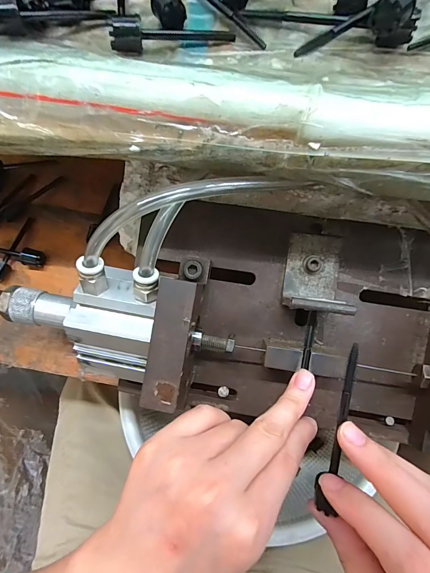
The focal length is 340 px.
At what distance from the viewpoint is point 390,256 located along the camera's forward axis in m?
0.236

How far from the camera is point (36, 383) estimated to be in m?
0.703

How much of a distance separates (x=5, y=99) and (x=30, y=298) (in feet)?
0.359

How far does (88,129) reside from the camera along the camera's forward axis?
0.169m

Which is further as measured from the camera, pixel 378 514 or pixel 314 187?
pixel 314 187

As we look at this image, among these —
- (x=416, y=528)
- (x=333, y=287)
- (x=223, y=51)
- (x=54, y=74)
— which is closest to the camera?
(x=416, y=528)

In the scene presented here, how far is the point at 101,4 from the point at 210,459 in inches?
9.91

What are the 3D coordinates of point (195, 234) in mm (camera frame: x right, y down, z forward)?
(-15, -38, 249)

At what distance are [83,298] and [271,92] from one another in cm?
14.0

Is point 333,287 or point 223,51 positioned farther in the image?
point 333,287

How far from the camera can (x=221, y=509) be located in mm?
134

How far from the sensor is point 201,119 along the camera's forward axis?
16.2cm

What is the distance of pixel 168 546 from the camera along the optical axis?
0.451 ft

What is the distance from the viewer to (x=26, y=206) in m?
0.307

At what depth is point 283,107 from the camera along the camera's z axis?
15.2 cm

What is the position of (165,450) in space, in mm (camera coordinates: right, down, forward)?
(-24, 78, 156)

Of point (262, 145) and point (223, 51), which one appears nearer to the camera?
point (262, 145)

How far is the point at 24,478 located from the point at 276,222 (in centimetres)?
56.9

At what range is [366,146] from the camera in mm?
157

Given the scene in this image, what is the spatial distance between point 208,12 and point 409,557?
0.273 meters

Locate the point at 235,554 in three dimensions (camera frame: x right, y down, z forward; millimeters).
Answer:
(9, 109, 131)

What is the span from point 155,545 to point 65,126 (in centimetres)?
20.0

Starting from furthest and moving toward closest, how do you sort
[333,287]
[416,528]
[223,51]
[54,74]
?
[333,287] → [223,51] → [54,74] → [416,528]
